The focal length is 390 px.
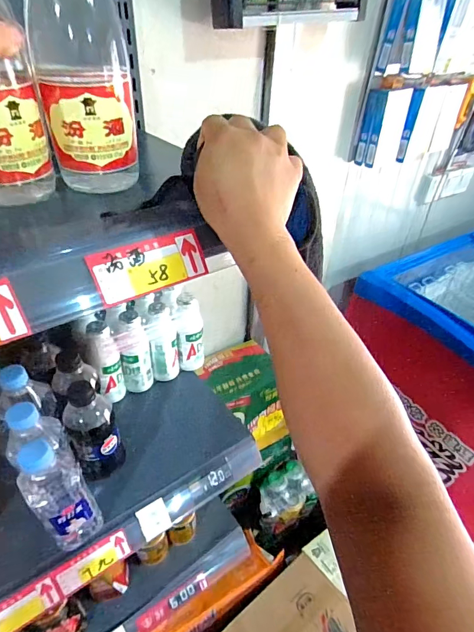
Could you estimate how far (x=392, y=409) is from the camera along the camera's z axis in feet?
0.841

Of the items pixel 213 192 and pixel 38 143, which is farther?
pixel 38 143

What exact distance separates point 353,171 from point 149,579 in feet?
3.483

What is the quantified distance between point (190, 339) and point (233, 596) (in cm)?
66.1

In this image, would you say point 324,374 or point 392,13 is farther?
point 392,13

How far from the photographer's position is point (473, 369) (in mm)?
1089

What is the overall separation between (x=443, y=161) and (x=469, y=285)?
0.652 meters

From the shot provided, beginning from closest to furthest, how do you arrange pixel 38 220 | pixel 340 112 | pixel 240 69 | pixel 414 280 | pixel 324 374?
pixel 324 374
pixel 38 220
pixel 240 69
pixel 340 112
pixel 414 280

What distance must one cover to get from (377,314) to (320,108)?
28.80 inches

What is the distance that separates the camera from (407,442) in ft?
0.819

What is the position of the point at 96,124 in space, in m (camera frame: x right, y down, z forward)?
(-0.113, -0.154, 0.331)

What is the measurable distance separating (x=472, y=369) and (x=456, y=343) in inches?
3.35

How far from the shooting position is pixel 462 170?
1375 millimetres

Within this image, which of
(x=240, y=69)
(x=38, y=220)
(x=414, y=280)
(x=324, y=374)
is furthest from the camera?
(x=414, y=280)

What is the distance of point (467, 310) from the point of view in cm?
163.5

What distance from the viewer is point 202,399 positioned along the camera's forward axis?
65.7 cm

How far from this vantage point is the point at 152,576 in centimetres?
71.1

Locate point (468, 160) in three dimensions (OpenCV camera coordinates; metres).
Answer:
(0.798, -0.531, 1.383)

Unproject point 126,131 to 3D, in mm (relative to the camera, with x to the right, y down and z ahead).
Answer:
(-95, -157, 352)

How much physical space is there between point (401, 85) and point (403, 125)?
0.096 meters

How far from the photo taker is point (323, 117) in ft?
3.206

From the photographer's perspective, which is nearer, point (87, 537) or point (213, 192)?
point (213, 192)

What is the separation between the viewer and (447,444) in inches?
43.44
